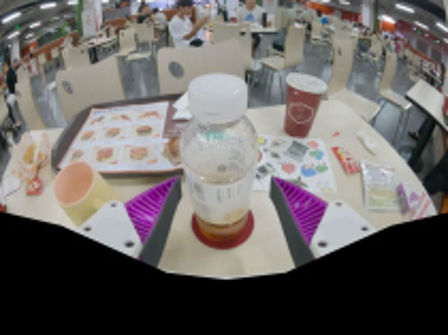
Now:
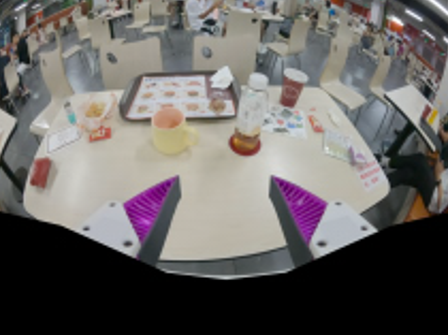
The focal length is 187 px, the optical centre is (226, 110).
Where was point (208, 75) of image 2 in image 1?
[172, 100]
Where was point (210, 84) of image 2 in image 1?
[172, 113]
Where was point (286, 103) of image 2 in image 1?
[295, 131]
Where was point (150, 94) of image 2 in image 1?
[91, 134]
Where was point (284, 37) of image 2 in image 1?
[279, 50]
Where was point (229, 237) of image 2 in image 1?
out of view
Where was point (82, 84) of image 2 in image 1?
hidden
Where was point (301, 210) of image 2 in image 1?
on the gripper
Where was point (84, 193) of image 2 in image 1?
out of view
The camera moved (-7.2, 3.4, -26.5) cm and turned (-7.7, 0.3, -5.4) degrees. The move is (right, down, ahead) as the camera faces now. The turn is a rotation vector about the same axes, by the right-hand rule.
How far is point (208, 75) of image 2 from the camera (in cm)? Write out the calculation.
Same point in image 1: (172, 100)
Lens distortion: small
Corrected for the turn = (172, 100) rotated by (7.7, -0.3, 5.4) degrees = (172, 69)
Disparity in x = 172 − 208 = -36 px
Pixels from centre = 172 − 226 = -54 px
Depth = (focal length × move right − pixels from centre × move ahead) ÷ disparity = (187 × (-7.2) − (-54) × (-26.5)) ÷ (-36) = (-1346.4 − 1431) ÷ (-36) = -2777.4 ÷ (-36) = 77.2 cm
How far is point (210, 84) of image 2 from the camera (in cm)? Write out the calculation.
Same point in image 1: (172, 113)
Lens distortion: small
Corrected for the turn = (172, 113) rotated by (7.7, -0.3, 5.4) degrees = (172, 83)
Disparity in x = 172 − 210 = -38 px
Pixels from centre = 172 − 226 = -54 px
Depth = (focal length × move right − pixels from centre × move ahead) ÷ disparity = (187 × (-7.2) − (-54) × (-26.5)) ÷ (-38) = (-1346.4 − 1431) ÷ (-38) = -2777.4 ÷ (-38) = 73.1 cm
